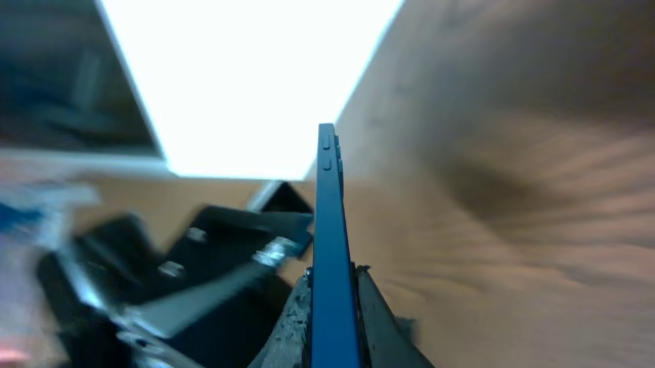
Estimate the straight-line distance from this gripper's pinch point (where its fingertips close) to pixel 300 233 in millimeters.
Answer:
38

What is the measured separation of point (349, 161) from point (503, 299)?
372 mm

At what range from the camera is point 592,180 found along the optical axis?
0.19 meters

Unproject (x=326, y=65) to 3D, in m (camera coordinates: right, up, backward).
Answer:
(0.004, 0.181, -0.515)

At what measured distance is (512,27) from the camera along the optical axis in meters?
0.25

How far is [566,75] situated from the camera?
0.672ft

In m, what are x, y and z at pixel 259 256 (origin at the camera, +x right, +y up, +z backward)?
(-0.026, -0.029, -0.133)

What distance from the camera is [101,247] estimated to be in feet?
0.70

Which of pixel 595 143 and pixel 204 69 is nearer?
pixel 595 143

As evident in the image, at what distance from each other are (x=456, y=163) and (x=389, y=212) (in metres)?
0.14

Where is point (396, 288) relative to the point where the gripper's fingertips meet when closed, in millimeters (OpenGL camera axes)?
(87, -94, -307)

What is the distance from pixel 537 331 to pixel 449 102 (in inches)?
7.97

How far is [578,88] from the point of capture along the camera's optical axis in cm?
19.7

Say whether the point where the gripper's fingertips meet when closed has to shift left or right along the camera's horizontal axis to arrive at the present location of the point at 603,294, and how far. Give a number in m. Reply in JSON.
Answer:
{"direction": "right", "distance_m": 0.152}

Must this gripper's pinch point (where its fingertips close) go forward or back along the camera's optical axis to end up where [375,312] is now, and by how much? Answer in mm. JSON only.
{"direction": "back", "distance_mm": 27}

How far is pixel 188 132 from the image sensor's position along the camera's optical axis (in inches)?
27.63

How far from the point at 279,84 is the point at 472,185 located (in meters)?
0.38

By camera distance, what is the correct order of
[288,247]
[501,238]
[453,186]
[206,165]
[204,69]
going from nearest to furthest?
[288,247] → [501,238] → [453,186] → [204,69] → [206,165]

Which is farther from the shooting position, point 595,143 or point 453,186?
point 453,186

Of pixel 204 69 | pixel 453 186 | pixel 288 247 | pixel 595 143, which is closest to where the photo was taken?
pixel 288 247

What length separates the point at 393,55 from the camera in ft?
1.42

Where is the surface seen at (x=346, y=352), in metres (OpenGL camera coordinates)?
(0.004, -0.031, -0.060)

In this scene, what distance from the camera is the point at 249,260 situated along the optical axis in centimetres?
13.4

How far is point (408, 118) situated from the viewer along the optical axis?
39.1 centimetres

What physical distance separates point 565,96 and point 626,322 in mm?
131

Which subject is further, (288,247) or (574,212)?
(574,212)
